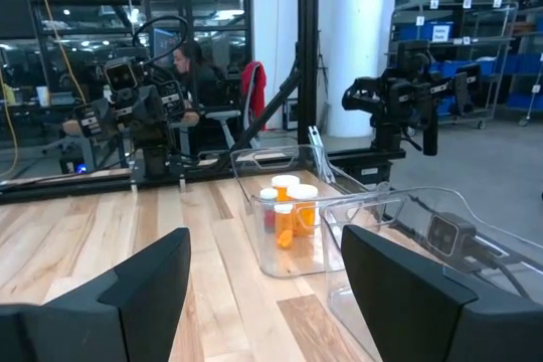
In the photo, does the white cap at (299,191) appear to the left of the hand? Answer yes or no.
no
Find the left/right offset of the small cap at (267,192) relative to the tips of the gripper. Use cm. No need to be exact. Say it as you would aloud.
right: four centimetres
Robot, how far forward along the tool axis is the small cap at (267,192) from your fingertips? Use cm. No need to be exact. Say it as you would aloud.
thirty-seven centimetres
If the gripper moves 20 centimetres in the direction it points, is it still short of the white cap at (299,191), or not? Answer yes or no.
yes
